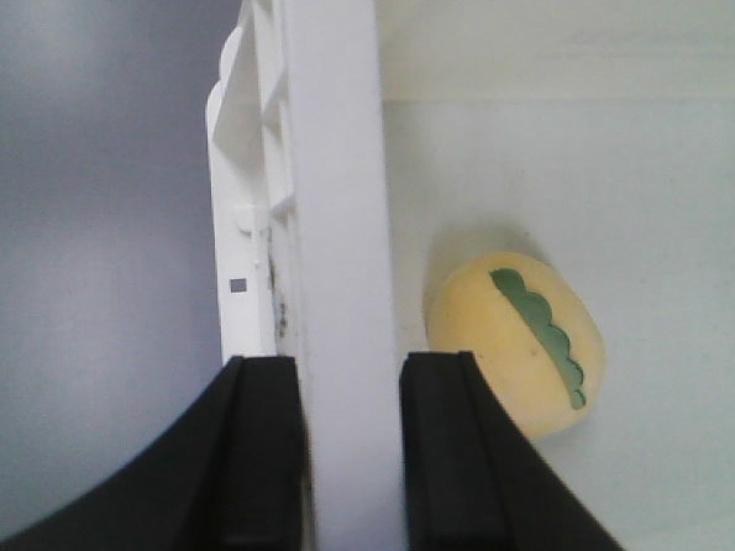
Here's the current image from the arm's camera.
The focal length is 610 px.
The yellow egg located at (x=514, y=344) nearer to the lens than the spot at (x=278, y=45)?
No

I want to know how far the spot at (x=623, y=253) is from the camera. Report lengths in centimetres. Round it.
About 37 centimetres

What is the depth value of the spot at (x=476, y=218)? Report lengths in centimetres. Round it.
About 34 centimetres

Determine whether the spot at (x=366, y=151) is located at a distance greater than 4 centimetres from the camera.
Yes

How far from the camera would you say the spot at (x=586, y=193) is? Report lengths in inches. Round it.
About 14 inches

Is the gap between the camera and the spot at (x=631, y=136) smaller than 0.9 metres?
Yes

